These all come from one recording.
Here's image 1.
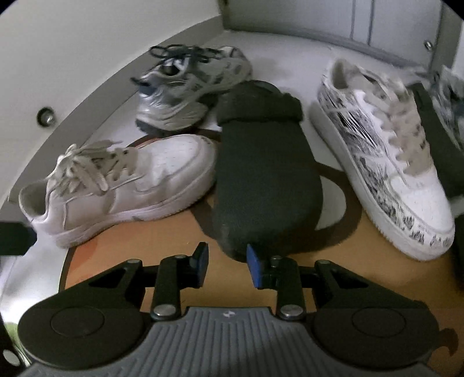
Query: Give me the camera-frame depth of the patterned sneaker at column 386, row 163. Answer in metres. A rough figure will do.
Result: 0.17 meters
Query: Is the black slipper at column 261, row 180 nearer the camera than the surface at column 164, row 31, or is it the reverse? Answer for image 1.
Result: The black slipper at column 261, row 180
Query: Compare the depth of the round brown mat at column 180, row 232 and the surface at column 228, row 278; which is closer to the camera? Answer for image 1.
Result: The surface at column 228, row 278
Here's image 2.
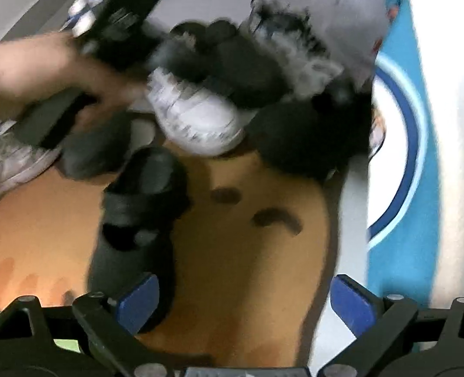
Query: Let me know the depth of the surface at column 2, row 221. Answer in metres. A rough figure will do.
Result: 0.43 meters
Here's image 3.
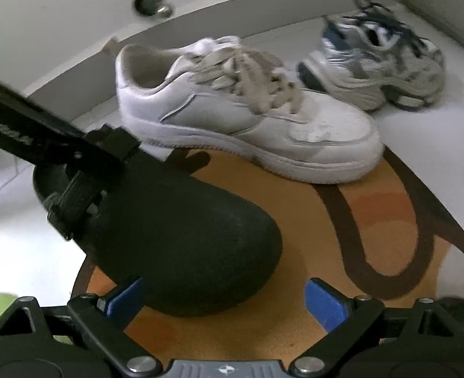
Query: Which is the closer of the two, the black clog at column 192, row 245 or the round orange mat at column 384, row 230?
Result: The black clog
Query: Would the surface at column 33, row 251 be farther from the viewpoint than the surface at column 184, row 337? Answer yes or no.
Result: Yes
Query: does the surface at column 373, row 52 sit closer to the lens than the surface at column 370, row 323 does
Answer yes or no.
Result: No
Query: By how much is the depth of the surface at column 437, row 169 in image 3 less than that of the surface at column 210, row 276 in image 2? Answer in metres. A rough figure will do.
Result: 0.13 meters
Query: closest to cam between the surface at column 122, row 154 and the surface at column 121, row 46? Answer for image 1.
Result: The surface at column 122, row 154
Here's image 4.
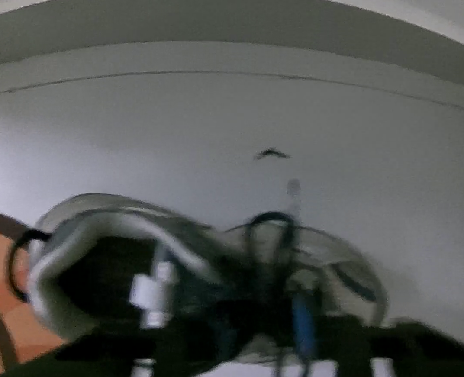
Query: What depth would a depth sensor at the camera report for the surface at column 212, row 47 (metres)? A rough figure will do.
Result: 0.27 meters
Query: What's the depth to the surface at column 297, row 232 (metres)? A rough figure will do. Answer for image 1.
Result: 0.17 meters
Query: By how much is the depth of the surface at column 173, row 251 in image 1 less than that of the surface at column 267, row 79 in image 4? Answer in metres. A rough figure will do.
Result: 0.05 meters
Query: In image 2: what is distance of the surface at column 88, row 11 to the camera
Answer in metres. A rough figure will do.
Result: 0.15 meters
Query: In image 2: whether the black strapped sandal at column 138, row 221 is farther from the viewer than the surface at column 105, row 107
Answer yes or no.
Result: Yes
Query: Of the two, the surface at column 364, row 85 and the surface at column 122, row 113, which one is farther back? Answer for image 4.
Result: The surface at column 364, row 85
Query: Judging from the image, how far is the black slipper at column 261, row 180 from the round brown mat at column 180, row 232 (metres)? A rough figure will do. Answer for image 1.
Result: 0.11 meters
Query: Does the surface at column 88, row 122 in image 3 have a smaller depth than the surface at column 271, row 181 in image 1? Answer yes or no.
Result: No
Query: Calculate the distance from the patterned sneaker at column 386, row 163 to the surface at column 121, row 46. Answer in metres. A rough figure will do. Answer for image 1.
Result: 0.57 meters
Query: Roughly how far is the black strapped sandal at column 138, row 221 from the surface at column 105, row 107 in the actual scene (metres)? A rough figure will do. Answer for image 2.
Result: 0.19 meters
